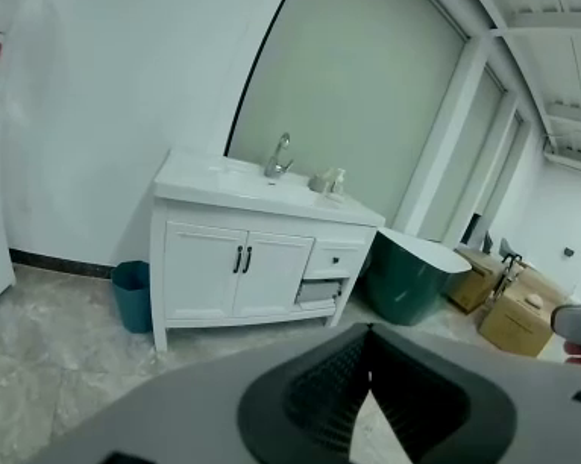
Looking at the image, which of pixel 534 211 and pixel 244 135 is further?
pixel 534 211

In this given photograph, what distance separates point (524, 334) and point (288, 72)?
2.672 meters

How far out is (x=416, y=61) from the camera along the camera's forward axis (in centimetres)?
133.7

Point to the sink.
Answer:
(258, 175)

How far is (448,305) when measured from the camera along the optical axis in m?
1.885

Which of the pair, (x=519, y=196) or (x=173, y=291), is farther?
(x=519, y=196)

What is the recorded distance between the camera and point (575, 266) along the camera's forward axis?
78.51 inches

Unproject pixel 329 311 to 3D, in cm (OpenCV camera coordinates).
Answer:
(21.3, 46.9, 130.7)

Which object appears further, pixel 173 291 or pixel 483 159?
pixel 483 159

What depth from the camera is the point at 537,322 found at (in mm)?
1096

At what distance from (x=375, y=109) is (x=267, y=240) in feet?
4.114

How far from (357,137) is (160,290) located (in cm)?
146.9

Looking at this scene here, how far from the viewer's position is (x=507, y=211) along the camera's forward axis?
8.463ft

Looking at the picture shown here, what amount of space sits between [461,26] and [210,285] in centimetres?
274.0

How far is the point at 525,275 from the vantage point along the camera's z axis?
1491mm

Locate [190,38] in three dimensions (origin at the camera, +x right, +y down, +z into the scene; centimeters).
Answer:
(-53.3, -86.7, 89.4)

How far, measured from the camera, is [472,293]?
1.728m

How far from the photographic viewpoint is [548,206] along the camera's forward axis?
2.459 m
